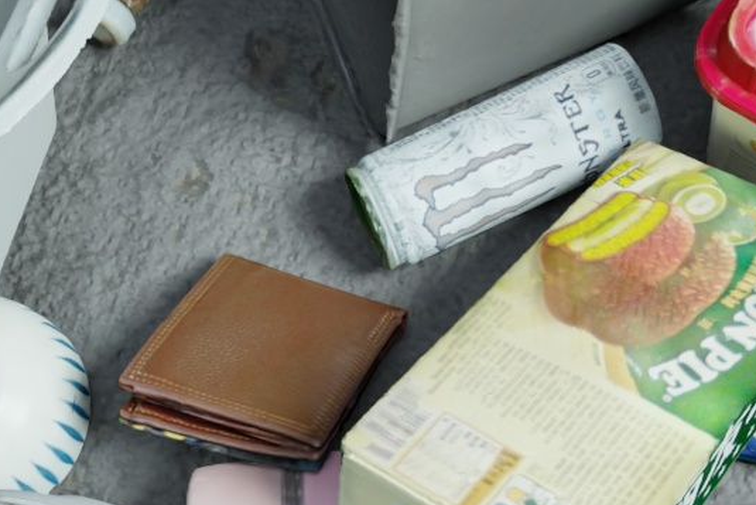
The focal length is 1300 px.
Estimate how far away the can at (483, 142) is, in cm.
63.5
